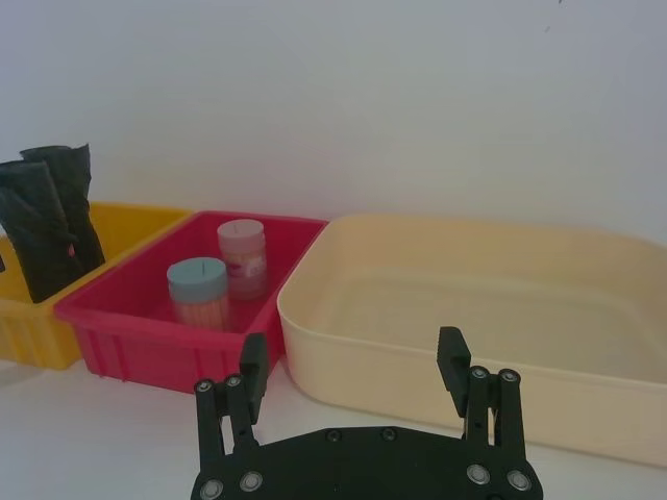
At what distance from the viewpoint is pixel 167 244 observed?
45.0 centimetres

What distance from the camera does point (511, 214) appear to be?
17.58 inches

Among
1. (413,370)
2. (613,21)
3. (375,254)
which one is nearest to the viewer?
(413,370)

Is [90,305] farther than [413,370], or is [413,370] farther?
[90,305]

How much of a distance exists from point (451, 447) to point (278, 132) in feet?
1.44

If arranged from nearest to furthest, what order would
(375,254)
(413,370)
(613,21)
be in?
1. (413,370)
2. (613,21)
3. (375,254)

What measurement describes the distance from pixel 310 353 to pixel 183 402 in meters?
0.12

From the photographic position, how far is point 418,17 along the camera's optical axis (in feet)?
1.27

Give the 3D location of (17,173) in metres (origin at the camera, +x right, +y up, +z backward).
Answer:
(-0.269, 0.066, -0.348)

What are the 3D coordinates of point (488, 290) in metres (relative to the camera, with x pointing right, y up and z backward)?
(0.168, -0.042, -0.436)

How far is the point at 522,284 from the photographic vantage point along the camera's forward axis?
429mm

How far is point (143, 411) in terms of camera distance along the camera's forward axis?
1.061ft

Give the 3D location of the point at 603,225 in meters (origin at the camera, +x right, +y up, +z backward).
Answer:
(0.285, 0.026, -0.424)

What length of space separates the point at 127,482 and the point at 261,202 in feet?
1.17

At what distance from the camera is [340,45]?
16.49 inches

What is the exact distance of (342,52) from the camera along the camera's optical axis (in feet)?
1.38

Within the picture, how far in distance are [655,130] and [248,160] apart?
0.43 metres

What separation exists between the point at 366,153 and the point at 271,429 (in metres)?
0.31

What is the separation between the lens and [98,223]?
0.56m

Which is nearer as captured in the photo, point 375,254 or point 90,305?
point 90,305

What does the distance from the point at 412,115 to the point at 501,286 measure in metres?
0.20

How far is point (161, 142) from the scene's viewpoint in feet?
1.81

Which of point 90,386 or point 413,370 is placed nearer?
point 413,370
